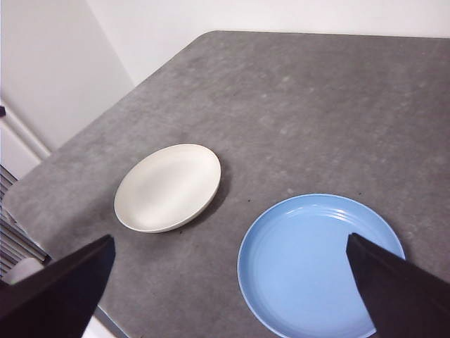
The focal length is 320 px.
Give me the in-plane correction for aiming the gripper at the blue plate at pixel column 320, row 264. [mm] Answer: 113 mm right / 189 mm down
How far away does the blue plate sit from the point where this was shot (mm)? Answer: 404 mm
